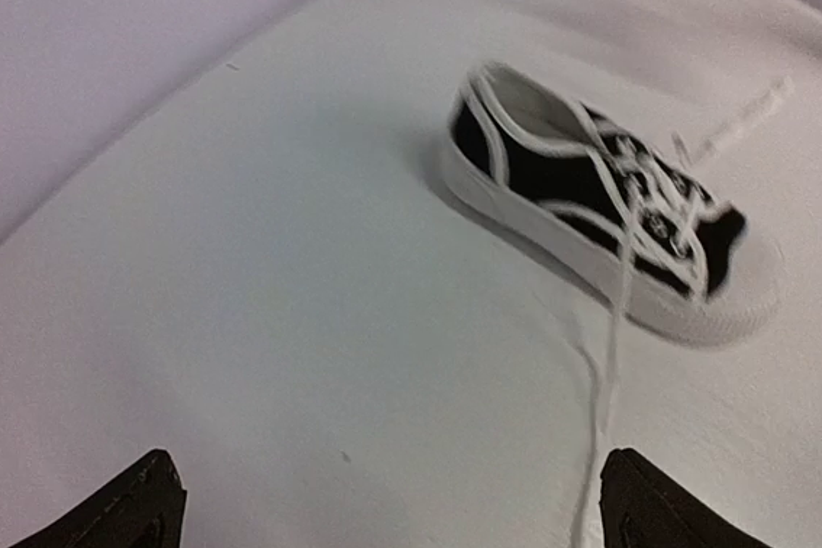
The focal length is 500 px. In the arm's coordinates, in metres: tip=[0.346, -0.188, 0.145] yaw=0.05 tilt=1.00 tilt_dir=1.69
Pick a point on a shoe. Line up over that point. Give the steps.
Shoe: pixel (598, 205)
Where the gripper would land: (426, 500)
Error right in the picture ≈ 0.097 m
Error up in the picture ≈ 0.139 m
Picture right, in the arm's axes = (cos(yaw), sin(yaw)) = (cos(0.05), sin(0.05)) = (0.999, 0.050)
Picture up, in the arm's axes = (-sin(yaw), cos(yaw)) = (-0.050, 0.999)
Move = error right · picture right + error up · picture up = 0.097 · (0.999, 0.050) + 0.139 · (-0.050, 0.999) = (0.090, 0.144) m
Target = tip + move = (0.346, -0.188) + (0.090, 0.144) = (0.436, -0.044) m
Distance to move = √(0.090² + 0.144²) = 0.170 m
Lined up before moving (within 0.02 m)? 0.170 ≥ 0.02, so no
